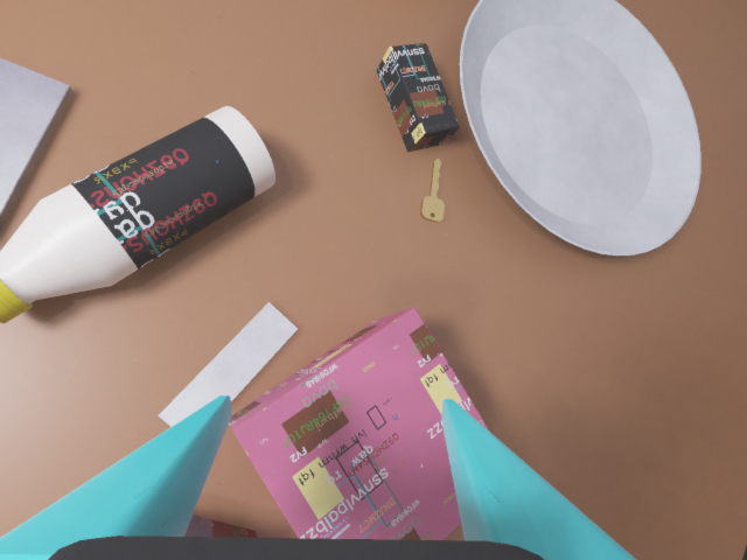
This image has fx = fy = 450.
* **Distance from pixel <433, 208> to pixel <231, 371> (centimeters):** 18
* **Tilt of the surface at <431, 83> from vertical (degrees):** 90
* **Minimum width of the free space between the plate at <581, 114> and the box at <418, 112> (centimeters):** 1
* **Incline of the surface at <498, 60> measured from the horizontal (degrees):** 0
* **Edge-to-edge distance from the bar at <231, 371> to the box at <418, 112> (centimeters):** 16
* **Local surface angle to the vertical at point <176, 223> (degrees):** 35
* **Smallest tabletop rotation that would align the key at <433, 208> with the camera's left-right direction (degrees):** 82
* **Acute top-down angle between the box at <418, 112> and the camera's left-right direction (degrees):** 68
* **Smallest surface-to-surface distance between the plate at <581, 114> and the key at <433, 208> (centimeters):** 3
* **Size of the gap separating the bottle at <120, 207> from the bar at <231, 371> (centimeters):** 6
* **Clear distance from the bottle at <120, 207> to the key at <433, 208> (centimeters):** 11
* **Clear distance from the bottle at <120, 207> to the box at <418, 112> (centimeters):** 11
